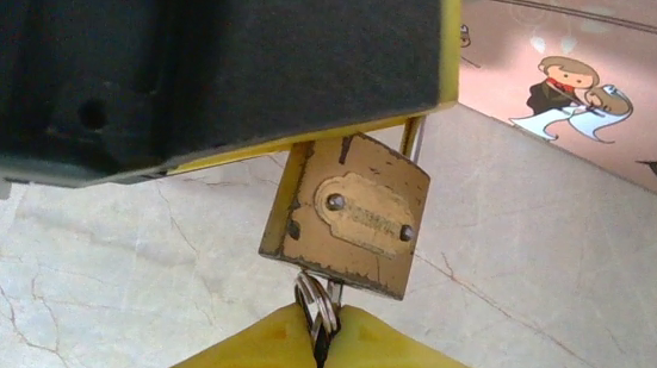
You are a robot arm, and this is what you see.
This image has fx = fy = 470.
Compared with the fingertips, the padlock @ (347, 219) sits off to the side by 0.5 centimeters right.
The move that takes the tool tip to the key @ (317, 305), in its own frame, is 0.0 centimeters left, 1.0 centimeters up and 0.2 centimeters back.
